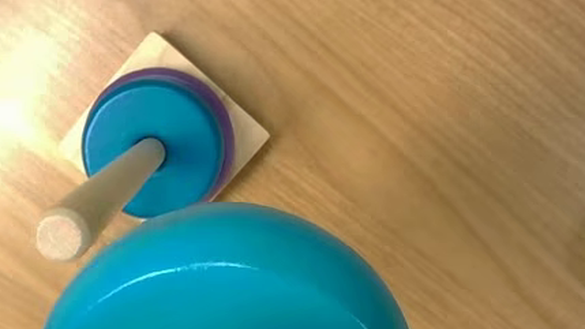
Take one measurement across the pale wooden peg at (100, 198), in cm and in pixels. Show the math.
True size ≈ 1.2 cm
Opposite edges: (84, 182), (115, 212)
Size in pixels = √((115 - 84)² + (212 - 182)²) = 43 px
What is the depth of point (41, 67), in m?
0.30
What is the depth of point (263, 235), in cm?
7.9
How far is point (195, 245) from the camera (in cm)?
7.6
